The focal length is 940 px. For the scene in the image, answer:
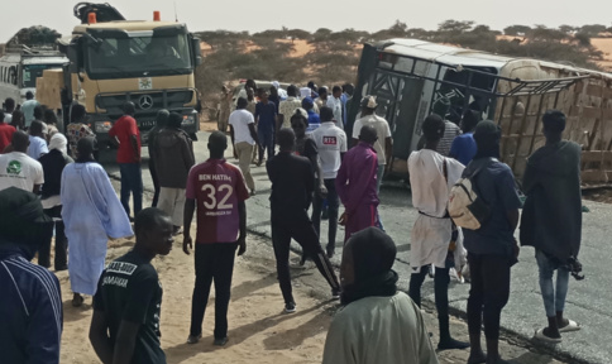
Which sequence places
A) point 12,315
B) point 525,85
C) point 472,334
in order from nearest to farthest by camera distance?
1. point 12,315
2. point 472,334
3. point 525,85

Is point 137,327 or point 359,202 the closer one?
point 137,327

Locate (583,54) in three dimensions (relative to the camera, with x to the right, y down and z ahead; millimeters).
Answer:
(16997, -7779, 57549)

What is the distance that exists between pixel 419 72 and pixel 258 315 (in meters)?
7.36

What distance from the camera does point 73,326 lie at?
8.98 meters

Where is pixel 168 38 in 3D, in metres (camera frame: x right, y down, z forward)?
(-2.67, -2.79, 18.43)

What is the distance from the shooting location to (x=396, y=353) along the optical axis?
345 centimetres

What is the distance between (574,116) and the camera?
15025mm

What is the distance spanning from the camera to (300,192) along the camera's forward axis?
8.67m

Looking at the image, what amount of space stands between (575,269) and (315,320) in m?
2.69

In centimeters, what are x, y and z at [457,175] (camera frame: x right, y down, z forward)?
(124, -6, 772)

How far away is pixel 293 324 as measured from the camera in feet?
29.3

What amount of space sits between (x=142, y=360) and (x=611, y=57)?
60966 millimetres

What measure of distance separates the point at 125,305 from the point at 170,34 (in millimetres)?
14457

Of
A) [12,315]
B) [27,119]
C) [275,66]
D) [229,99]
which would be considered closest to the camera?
[12,315]

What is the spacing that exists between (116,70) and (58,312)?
14.9 m

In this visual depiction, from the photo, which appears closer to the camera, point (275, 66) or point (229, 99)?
point (229, 99)

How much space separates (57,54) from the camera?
27007 millimetres

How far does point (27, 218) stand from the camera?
3595 mm

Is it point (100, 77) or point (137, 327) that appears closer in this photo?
point (137, 327)

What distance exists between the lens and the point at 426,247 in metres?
7.70

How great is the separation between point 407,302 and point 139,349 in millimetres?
1571

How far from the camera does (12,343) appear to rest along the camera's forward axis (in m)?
3.48
